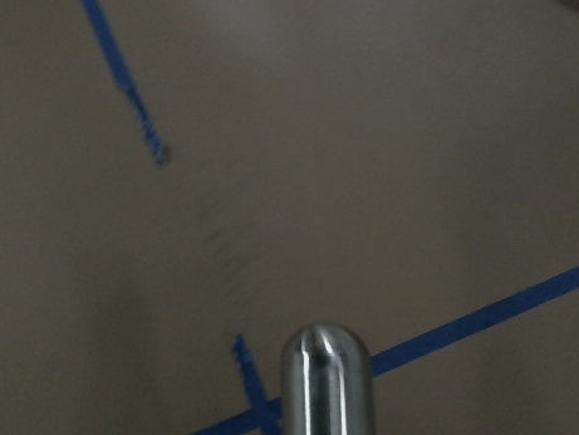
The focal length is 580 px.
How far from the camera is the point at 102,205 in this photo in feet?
1.050

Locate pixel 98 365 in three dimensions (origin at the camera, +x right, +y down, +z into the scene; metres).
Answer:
(-0.098, 0.076, 0.298)

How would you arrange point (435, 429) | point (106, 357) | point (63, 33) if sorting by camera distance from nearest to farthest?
point (435, 429), point (106, 357), point (63, 33)

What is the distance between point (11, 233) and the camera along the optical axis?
320 millimetres

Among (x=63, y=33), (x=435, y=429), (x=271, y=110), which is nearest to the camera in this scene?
(x=435, y=429)

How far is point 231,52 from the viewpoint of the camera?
34.0cm

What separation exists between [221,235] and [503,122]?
0.164 meters

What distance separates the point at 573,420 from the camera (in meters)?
0.275

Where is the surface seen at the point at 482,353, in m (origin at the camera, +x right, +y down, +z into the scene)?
(0.096, 0.067, 0.286)

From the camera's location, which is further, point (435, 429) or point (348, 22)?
point (348, 22)

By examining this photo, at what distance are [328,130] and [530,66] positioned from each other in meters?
0.118

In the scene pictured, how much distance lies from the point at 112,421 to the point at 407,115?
0.223 m

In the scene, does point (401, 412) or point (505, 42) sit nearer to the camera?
point (401, 412)

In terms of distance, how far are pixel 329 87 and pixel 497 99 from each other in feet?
0.303

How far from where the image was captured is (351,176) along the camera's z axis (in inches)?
12.41

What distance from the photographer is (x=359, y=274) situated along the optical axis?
11.85 inches

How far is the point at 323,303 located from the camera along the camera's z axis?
0.979 ft

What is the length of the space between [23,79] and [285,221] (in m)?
0.177

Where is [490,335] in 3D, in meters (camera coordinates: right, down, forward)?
(0.100, 0.059, 0.289)

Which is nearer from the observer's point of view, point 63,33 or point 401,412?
point 401,412

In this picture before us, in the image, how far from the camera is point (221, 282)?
0.305 metres

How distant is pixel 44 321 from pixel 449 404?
0.691 ft

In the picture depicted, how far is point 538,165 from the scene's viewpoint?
1.017ft
